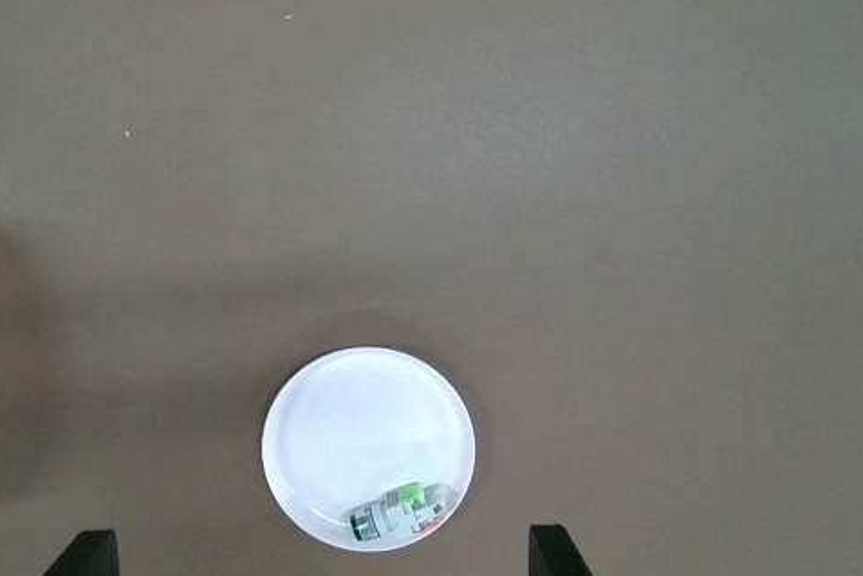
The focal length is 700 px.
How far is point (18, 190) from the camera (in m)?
0.60
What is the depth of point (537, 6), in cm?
57.0
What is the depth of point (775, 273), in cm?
59.3
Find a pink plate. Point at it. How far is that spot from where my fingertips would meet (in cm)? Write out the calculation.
Where the fingertips would meet: at (324, 540), depth ≈ 16.4 cm
Pink plate: at (340, 446), depth ≈ 61.6 cm
Forward = object depth − fingertip depth = 61.6 − 16.4 = 45.2 cm
Right of the fingertips ≈ -1.6 cm
Down from the fingertips ≈ 8.2 cm
Distance = √(forward² + right² + down²) = √(45.2² + (-1.6)² + 8.2²) = 46.0 cm
